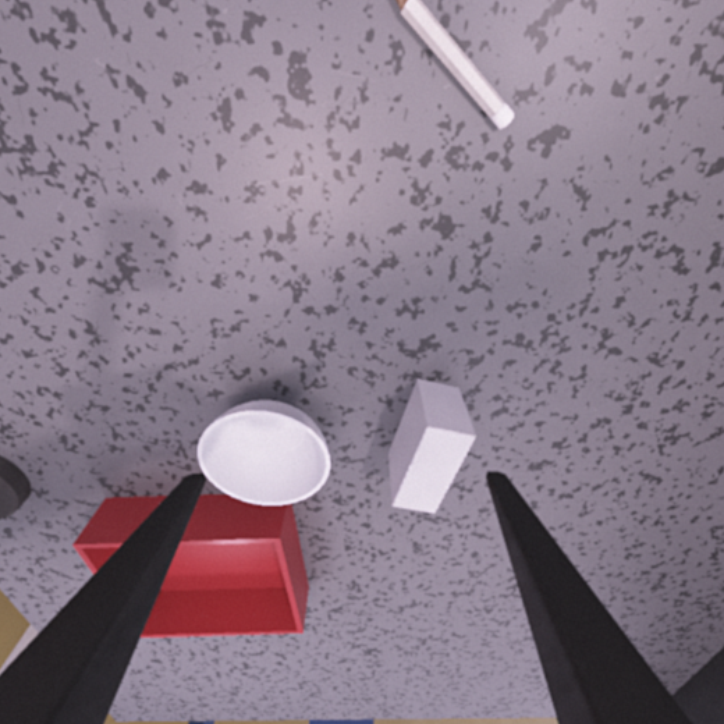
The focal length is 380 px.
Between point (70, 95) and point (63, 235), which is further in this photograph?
point (63, 235)

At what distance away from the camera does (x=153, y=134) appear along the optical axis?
23.9 cm

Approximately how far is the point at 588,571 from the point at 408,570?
0.765 ft

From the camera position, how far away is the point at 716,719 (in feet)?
1.985

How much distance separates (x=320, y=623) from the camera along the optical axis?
0.555 metres

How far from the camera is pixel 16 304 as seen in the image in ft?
0.983

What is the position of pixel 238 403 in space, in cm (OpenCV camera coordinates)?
(-11.1, 3.8, 34.8)

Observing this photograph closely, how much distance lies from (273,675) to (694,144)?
864 millimetres

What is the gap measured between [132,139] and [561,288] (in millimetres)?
312

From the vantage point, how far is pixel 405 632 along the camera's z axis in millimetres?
570

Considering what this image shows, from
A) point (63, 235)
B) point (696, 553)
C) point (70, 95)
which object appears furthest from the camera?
point (696, 553)

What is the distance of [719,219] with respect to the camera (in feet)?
0.849

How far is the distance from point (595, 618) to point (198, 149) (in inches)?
11.57

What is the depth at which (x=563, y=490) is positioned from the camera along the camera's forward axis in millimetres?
406

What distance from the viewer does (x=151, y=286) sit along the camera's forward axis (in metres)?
0.290

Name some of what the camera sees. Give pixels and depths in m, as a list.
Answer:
- pencil (450, 53): 0.207 m
- bowl (265, 453): 0.372 m
- bin (215, 572): 0.484 m
- box (429, 446): 0.287 m

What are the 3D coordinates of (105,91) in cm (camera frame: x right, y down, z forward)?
(-15.2, -16.0, 22.7)

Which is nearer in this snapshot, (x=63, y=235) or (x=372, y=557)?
(x=63, y=235)
